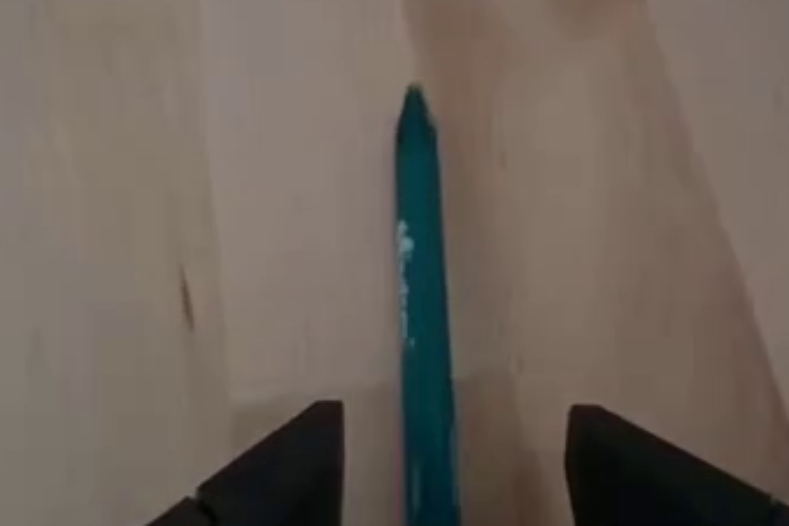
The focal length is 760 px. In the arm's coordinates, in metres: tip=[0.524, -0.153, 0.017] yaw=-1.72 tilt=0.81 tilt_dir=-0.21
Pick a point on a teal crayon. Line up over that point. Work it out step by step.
Teal crayon: pixel (424, 333)
Where the gripper would land: (457, 472)
Gap right in the picture: about -0.005 m
Gap up in the picture: about 0.022 m
Picture right, in the arm's axes = (cos(yaw), sin(yaw)) = (cos(-1.72), sin(-1.72)) = (-0.149, -0.989)
Picture up, in the arm's axes = (-sin(yaw), cos(yaw)) = (0.989, -0.149)
Move = gap right * picture right + gap up * picture up = -0.005 * (-0.149, -0.989) + 0.022 * (0.989, -0.149) = (0.023, 0.002) m
New position = tip + move = (0.524, -0.153) + (0.023, 0.002) = (0.547, -0.151) m
Distance to move = sqrt(0.023^2 + 0.002^2) = 0.023 m
Lined up already (within 0.02 m)? 0.023 >= 0.02, so no
